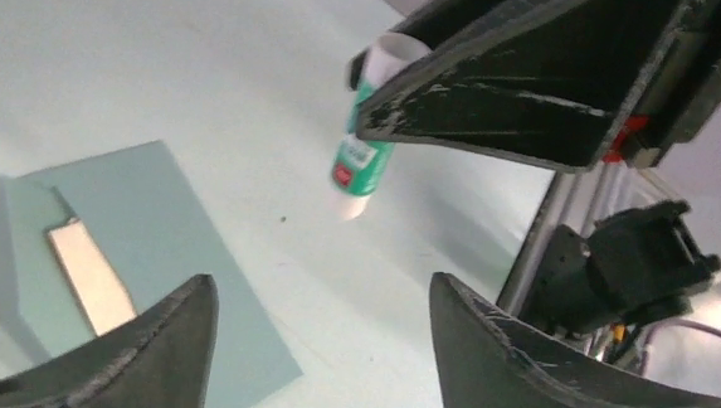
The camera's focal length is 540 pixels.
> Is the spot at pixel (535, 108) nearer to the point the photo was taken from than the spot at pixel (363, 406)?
yes
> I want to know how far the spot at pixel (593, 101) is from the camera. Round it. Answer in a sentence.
Measured from the camera, the spot at pixel (593, 101) is 7 inches away.
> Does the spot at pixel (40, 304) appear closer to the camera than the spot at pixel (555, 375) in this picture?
no
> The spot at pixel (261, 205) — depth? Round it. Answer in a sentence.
From the lens, the spot at pixel (261, 205) is about 18 inches away.
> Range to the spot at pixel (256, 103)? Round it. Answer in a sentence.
Along the camera's viewing axis, the spot at pixel (256, 103) is 20 inches out.
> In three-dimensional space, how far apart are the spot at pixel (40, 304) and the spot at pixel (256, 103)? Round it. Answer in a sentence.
The vector from the spot at pixel (40, 304) to the spot at pixel (256, 103) has a length of 10 inches.
